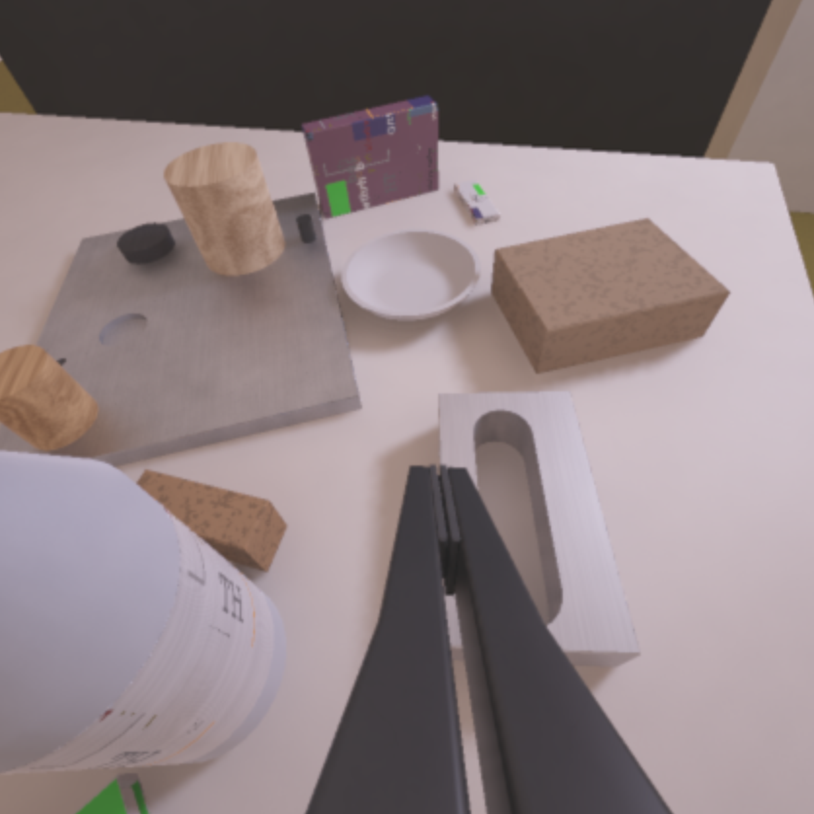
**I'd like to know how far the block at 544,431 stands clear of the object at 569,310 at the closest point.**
2.8 centimetres

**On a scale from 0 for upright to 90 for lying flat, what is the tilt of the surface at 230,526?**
90°

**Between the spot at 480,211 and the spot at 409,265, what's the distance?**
7.1 centimetres

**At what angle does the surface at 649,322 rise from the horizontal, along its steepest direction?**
90°

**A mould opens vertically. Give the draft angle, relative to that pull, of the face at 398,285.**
90°

